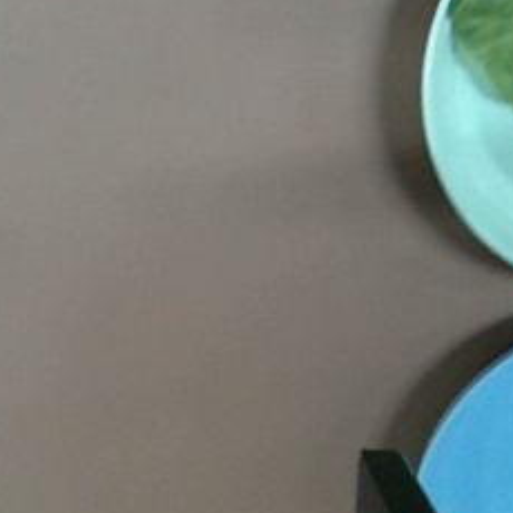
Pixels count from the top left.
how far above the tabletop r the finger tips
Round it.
9 inches

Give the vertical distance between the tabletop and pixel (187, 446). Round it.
0 inches

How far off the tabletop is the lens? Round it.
15 inches

